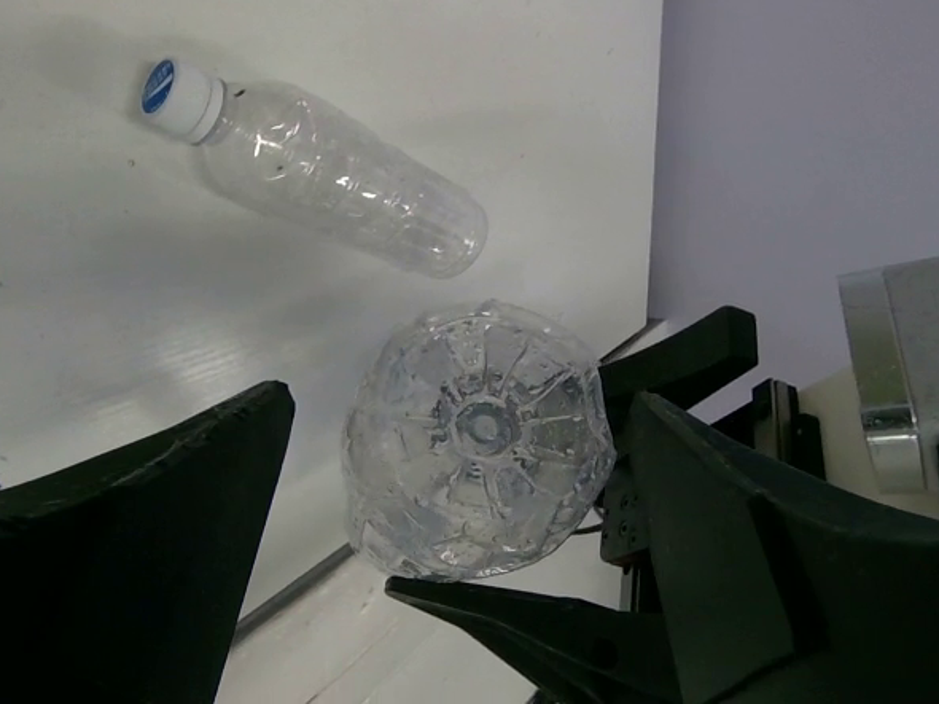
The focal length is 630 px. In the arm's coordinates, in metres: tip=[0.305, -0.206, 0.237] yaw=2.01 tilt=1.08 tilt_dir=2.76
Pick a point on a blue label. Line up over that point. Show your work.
Blue label: pixel (158, 83)
Spot straight below the gripper: (77, 293)
Gap right in the image ≈ 0.032 m
Gap up in the image ≈ 0.089 m
Image right, in the arm's axes = (cos(yaw), sin(yaw)) = (cos(2.01), sin(2.01)) = (-0.425, 0.905)
Image up, in the arm's axes = (-sin(yaw), cos(yaw)) = (-0.905, -0.425)
Move = gap right × image right + gap up × image up = 0.032 × (-0.425, 0.905) + 0.089 × (-0.905, -0.425) = (-0.094, -0.009) m
New position = tip + move = (0.305, -0.206) + (-0.094, -0.009) = (0.211, -0.215) m
Length of the move = √((-0.094)² + (-0.009)²) = 0.094 m
Lined up already (within 0.02 m)? 0.094 ≥ 0.02, so no
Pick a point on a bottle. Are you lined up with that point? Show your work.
Bottle: pixel (282, 153)
Spot straight below the gripper: (77, 293)
Gap right in the image ≈ 0.109 m
Gap up in the image ≈ 0.063 m
Image right, in the arm's axes = (cos(yaw), sin(yaw)) = (cos(2.01), sin(2.01)) = (-0.425, 0.905)
Image up, in the arm's axes = (-sin(yaw), cos(yaw)) = (-0.905, -0.425)
Move = gap right × image right + gap up × image up = 0.109 × (-0.425, 0.905) + 0.063 × (-0.905, -0.425) = (-0.103, 0.072) m
New position = tip + move = (0.305, -0.206) + (-0.103, 0.072) = (0.202, -0.134) m
Length of the move = √((-0.103)² + 0.072²) = 0.126 m
Lined up (within 0.02 m)? 0.126 ≥ 0.02, so no
